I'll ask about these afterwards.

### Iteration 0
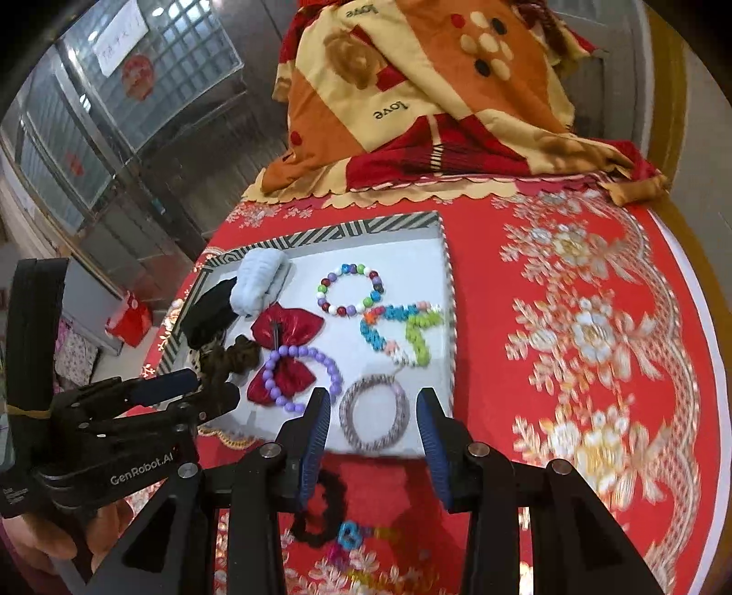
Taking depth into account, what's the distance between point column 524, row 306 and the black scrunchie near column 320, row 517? 24.5 centimetres
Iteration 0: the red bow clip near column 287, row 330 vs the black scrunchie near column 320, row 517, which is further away The red bow clip
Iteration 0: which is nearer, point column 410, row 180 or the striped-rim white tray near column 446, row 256 The striped-rim white tray near column 446, row 256

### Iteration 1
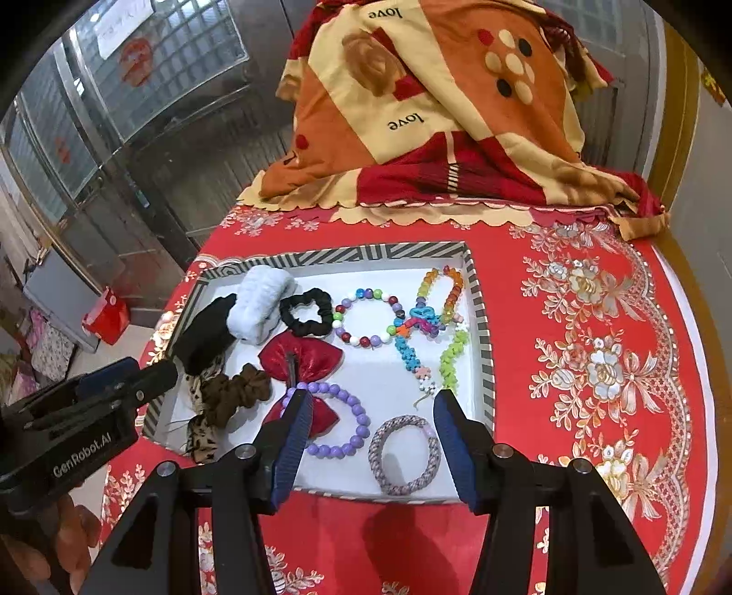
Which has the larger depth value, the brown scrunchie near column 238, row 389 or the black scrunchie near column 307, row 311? The black scrunchie
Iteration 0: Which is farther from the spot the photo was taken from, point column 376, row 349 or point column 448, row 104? Point column 448, row 104
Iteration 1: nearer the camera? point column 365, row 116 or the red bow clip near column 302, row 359 The red bow clip near column 302, row 359
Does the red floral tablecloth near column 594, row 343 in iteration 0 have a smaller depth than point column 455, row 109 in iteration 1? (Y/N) Y
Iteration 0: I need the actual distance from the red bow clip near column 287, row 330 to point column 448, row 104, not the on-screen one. 39.5 centimetres
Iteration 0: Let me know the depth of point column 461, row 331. 23.3 centimetres
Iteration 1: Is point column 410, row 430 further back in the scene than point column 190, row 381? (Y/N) N
